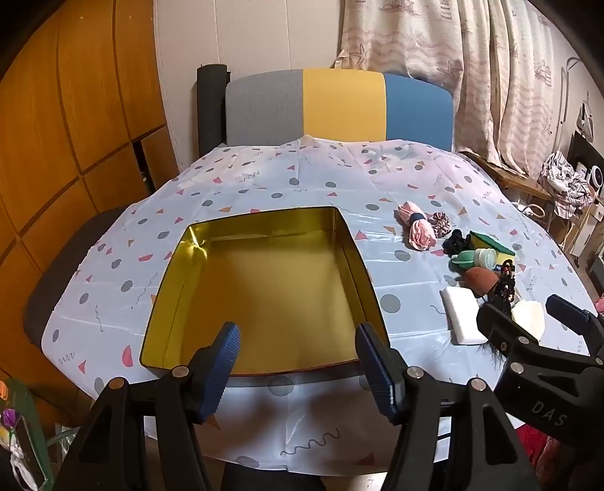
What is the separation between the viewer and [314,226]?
416 millimetres

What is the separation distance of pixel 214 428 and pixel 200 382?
0.652 ft

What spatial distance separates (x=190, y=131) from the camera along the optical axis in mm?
1184

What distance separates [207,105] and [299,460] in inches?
53.56

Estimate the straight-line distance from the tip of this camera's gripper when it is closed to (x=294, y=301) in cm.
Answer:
19.0

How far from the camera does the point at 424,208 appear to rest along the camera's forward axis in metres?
0.496

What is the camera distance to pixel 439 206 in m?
0.511

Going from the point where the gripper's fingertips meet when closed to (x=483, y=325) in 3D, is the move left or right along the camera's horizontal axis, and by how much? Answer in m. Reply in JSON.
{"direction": "right", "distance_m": 0.116}

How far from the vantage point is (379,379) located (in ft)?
0.256

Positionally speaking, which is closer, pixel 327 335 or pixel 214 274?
pixel 327 335

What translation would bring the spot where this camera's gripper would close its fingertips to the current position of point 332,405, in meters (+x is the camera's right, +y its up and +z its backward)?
(0.039, -0.117, -0.083)

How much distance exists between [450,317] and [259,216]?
1.151ft

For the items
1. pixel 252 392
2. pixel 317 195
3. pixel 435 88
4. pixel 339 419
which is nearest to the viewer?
pixel 339 419

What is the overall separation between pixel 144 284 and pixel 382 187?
66.0 centimetres

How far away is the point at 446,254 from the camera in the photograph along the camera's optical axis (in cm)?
38.0

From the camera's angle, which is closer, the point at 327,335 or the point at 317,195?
the point at 327,335

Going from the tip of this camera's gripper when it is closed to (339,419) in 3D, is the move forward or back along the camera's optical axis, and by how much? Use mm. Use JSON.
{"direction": "forward", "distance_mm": 71}

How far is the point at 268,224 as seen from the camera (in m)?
0.411

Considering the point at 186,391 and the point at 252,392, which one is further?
the point at 252,392

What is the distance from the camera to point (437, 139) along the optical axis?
853mm

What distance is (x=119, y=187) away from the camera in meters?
0.833

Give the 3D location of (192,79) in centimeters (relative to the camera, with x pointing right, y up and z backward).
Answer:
(-61.1, 108.0, -93.4)

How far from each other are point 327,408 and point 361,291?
158mm

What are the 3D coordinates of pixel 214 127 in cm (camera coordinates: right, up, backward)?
(-42.6, 71.1, -100.2)

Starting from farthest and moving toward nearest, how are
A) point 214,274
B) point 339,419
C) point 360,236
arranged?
point 360,236
point 214,274
point 339,419

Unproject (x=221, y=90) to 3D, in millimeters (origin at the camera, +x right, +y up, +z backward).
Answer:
(-387, 889, -899)

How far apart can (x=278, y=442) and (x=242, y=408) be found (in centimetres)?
5.6
